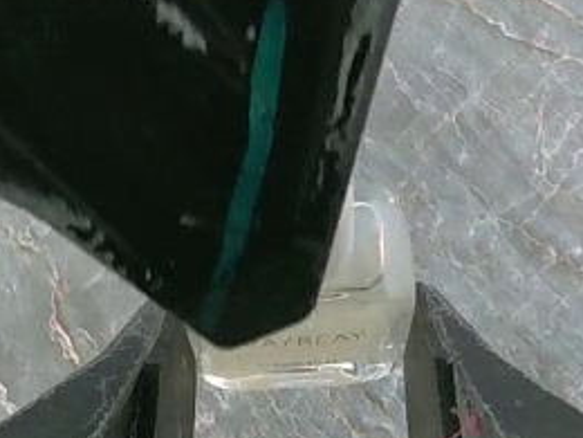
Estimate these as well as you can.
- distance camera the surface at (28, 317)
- The distance between the lens and the surface at (28, 317) is 28.3 cm.
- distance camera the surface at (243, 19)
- The distance between the lens and the surface at (243, 19) is 6.6 cm.
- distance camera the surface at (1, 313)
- The distance between the lens and the surface at (1, 313) is 28.4 cm.
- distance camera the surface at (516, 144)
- The distance between the lens and the surface at (516, 144) is 31.3 cm.
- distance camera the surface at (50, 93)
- The distance between the lens and the surface at (50, 93) is 7.0 cm.
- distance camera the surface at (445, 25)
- The distance between the lens and the surface at (445, 25) is 33.8 cm.
